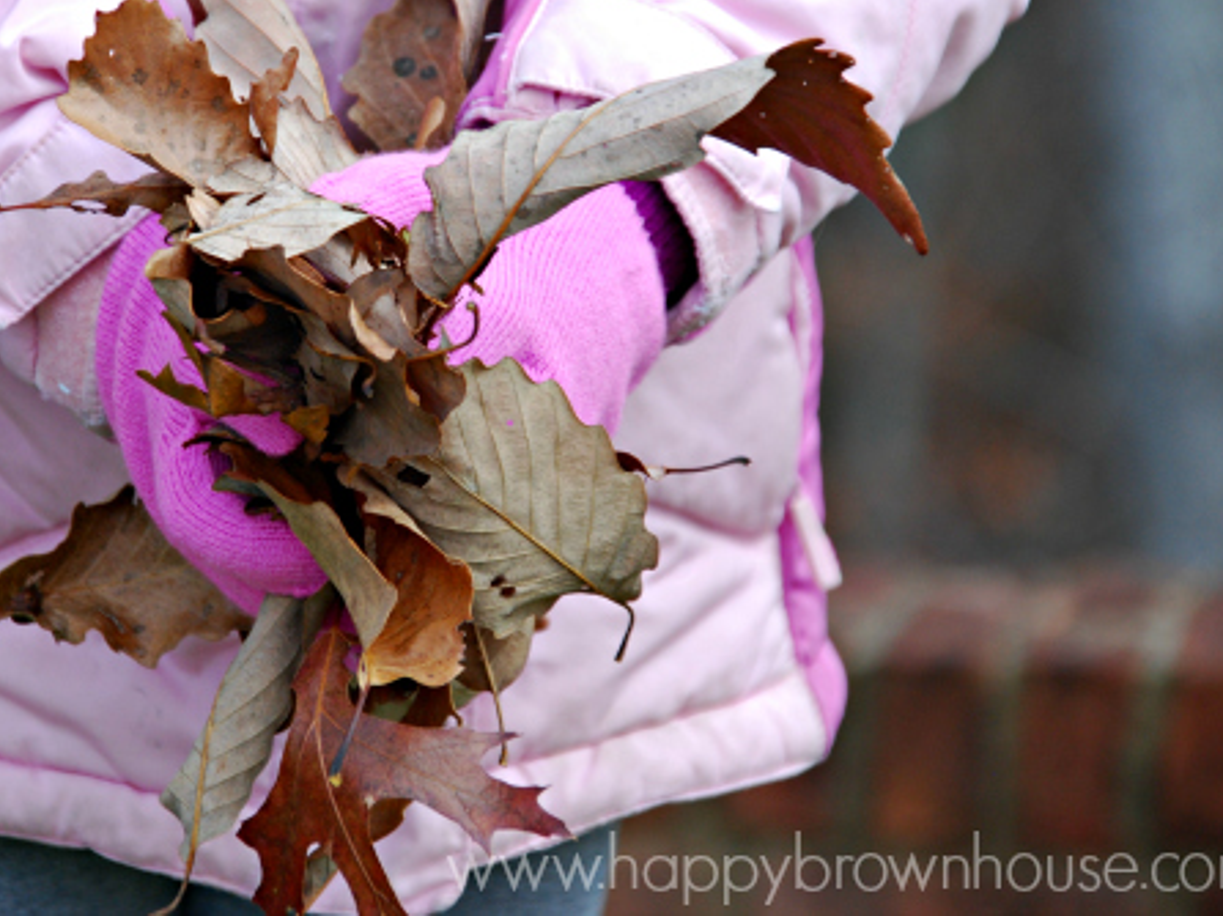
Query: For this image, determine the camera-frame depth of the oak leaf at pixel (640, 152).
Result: about 583 millimeters
